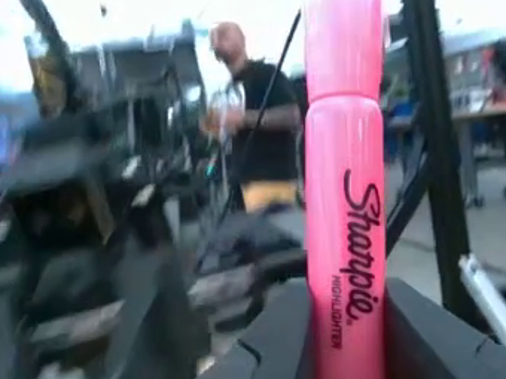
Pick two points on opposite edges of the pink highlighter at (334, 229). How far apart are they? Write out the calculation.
Real size ≈ 1.6 cm
Endpoints: (305, 230), (384, 229)
Size in the image = √((384 − 305)² + (230 − 229)²) = 79 px
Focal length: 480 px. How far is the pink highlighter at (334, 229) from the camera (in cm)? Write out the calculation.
Distance from the camera = focal length × real size / size in the image = 480 × 1.6 / 79 = 9.7 cm
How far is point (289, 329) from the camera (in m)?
0.080
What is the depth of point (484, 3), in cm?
422.0
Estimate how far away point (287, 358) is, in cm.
7.0
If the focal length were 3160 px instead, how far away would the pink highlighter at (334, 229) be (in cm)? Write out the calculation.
Distance from the camera = focal length × real size / size in the image = 3160 × 1.6 / 79 = 64.0 cm
